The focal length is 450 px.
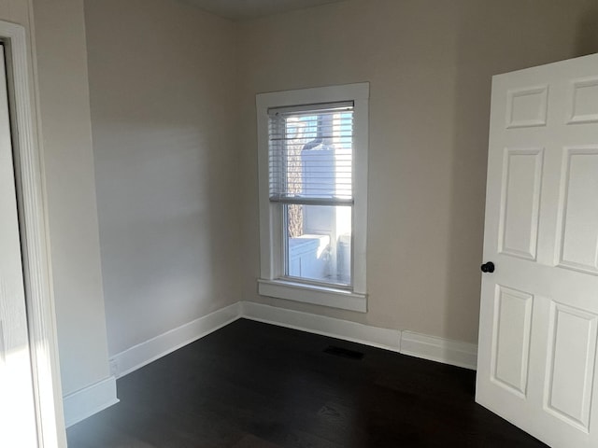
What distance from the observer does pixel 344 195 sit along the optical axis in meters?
3.63

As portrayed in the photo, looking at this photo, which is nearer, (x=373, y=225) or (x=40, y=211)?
(x=40, y=211)

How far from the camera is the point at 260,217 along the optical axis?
13.2 feet

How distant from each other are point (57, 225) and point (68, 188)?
213mm

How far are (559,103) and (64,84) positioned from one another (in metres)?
2.55

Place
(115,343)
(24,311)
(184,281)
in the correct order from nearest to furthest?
1. (24,311)
2. (115,343)
3. (184,281)

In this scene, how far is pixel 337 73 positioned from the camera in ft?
11.4

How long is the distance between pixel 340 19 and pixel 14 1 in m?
2.24

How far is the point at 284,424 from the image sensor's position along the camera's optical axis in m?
2.56

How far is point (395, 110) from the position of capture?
329cm

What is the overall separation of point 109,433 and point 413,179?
99.8 inches

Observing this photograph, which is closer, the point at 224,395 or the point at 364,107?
the point at 224,395

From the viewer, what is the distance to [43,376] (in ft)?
6.70

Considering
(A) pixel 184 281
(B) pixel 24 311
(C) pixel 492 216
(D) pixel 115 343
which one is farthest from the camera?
(A) pixel 184 281

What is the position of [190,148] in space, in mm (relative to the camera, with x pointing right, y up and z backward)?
(-863, 596, -3545)

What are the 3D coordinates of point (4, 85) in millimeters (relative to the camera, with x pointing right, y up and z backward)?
(-1230, 579, -1865)

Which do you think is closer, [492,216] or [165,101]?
[492,216]

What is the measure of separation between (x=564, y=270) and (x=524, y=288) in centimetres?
26

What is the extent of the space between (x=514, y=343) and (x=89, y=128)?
2.69 meters

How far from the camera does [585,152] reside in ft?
6.90

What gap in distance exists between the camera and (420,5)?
3107 mm

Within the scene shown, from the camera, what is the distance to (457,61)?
3025 millimetres

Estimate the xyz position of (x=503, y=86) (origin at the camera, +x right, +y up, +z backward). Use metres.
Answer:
(1.12, 0.76, -2.45)
